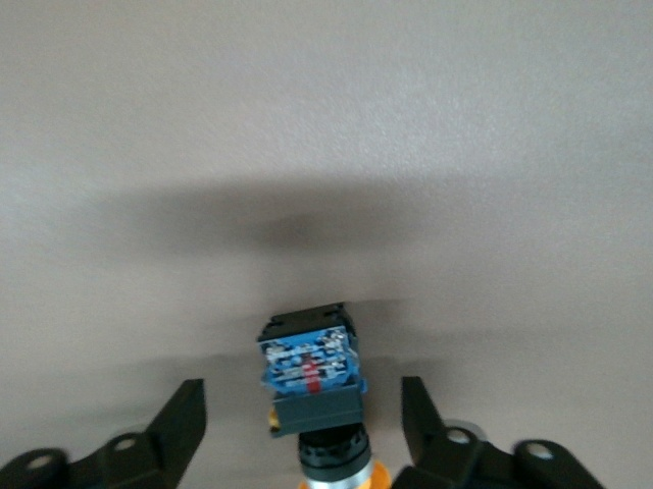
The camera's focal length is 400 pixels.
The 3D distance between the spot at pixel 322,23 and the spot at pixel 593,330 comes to 16.4 cm.
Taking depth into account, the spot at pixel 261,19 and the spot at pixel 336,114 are 4.5 cm apart.
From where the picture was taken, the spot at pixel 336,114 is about 15.3 cm away.
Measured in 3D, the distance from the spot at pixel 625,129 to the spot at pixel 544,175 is 3.4 cm.
